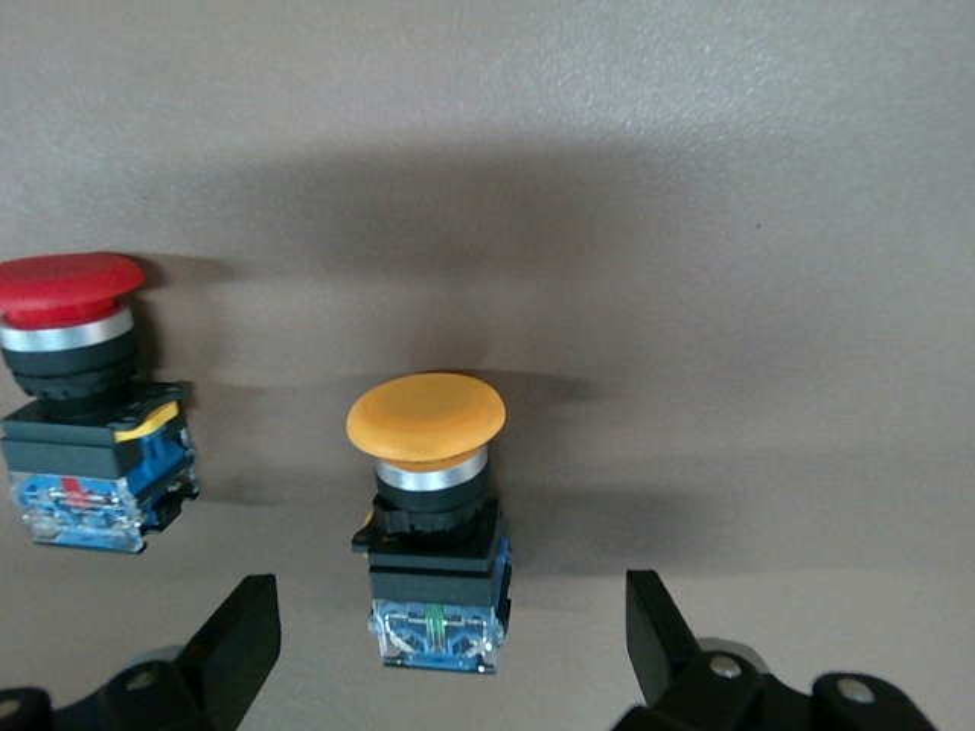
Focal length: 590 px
Which of the yellow button at [421, 422] or the red button at [63, 290] would a right-to-left scan of the image pass over first?
Answer: The yellow button.
If a sheet were pulled sideways across the picture so it covered the yellow button at [421, 422] before the red button at [63, 290], which side would it come from, right or left?
Answer: Right.
If the image is read out row by row starting from the top, is the yellow button at [421, 422] reached before the red button at [63, 290]?
Answer: No.
